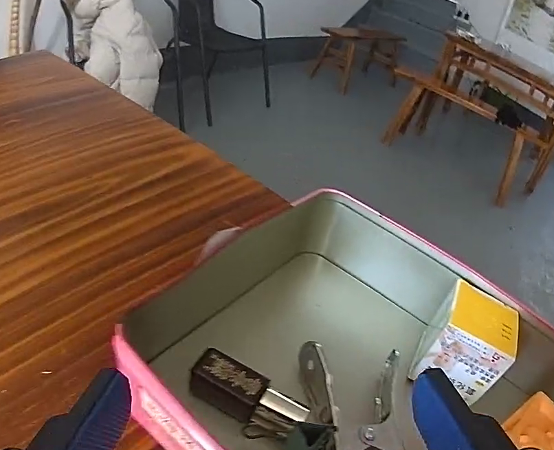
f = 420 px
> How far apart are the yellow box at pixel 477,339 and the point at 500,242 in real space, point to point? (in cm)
202.9 cm
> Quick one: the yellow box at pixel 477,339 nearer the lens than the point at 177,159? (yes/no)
Yes
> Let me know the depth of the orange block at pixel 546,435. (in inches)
6.3 in
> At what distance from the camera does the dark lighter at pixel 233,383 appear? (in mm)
196 mm
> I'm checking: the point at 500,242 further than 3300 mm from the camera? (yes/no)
No
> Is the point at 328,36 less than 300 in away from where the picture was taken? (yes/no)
Yes
